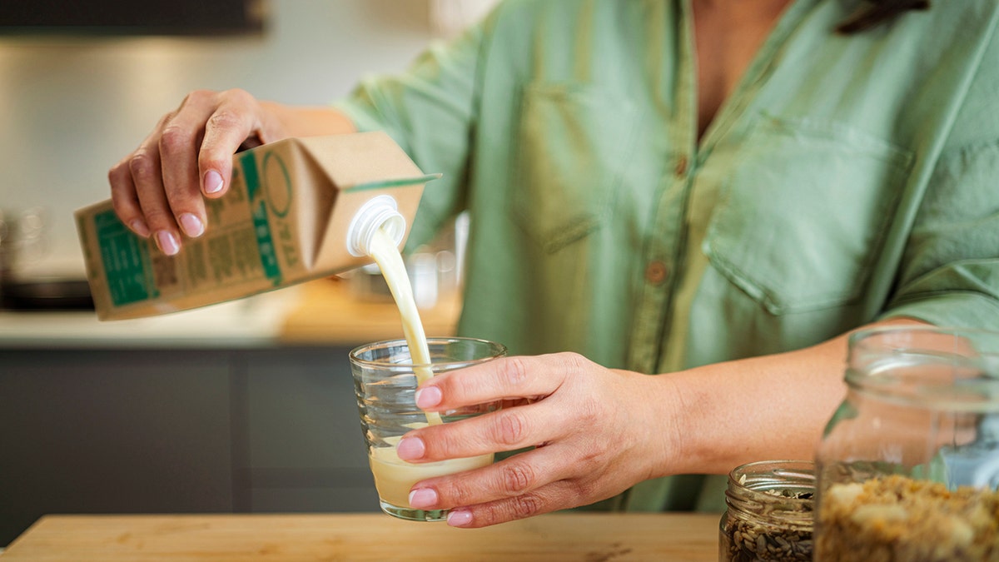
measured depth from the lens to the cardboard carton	76 cm
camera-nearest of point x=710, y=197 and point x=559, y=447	point x=559, y=447
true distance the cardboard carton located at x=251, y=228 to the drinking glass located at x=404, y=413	14 cm
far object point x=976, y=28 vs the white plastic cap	point x=976, y=28
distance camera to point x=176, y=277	83 cm
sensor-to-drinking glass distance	72 cm
